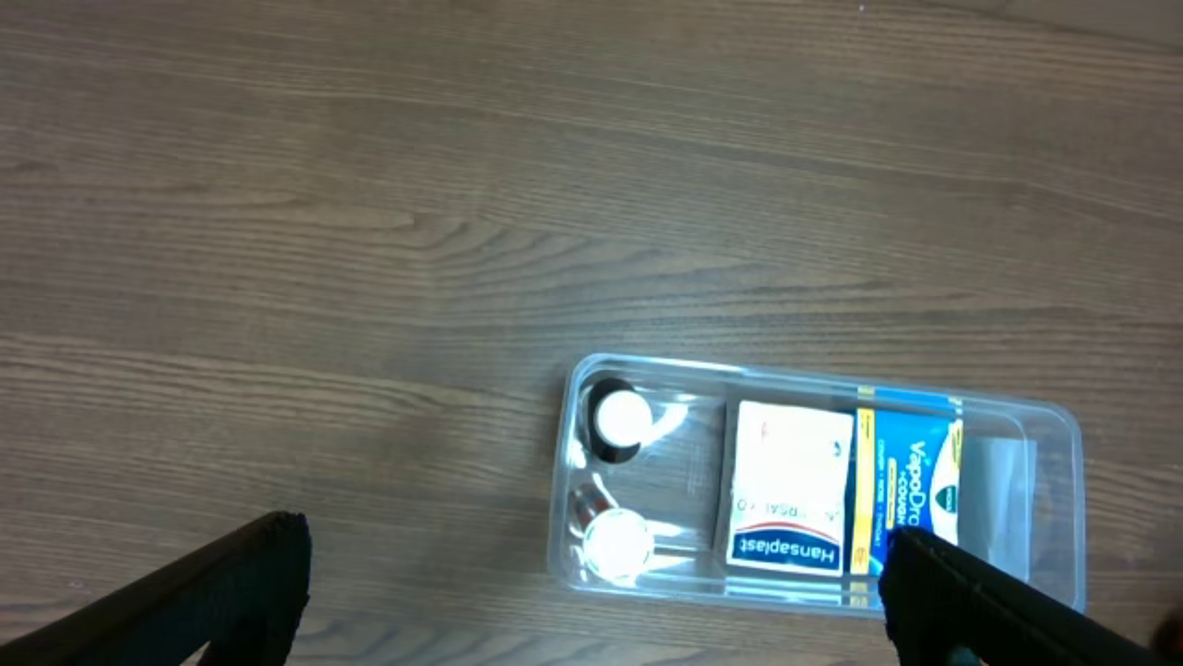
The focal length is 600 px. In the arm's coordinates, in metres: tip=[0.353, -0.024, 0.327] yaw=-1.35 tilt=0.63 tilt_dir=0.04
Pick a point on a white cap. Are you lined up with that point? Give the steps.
White cap: pixel (621, 413)
Going straight down, the gripper lands at: (530, 460)
Offset right in the image ≈ 0.044 m
Offset up in the image ≈ 0.029 m
Image right, in the arm's axes = (cos(yaw), sin(yaw)) = (cos(-1.35), sin(-1.35)) = (0.219, -0.976)
Image up, in the arm's axes = (-sin(yaw), cos(yaw)) = (0.976, 0.219)
Move = offset right * image right + offset up * image up = 0.044 * (0.219, -0.976) + 0.029 * (0.976, 0.219) = (0.038, -0.037) m
Target = tip + move = (0.353, -0.024) + (0.038, -0.037) = (0.391, -0.061) m
Distance to move = sqrt(0.038^2 + (-0.037)^2) = 0.053 m
Lined up (within 0.02 m)? 0.053 >= 0.02, so no
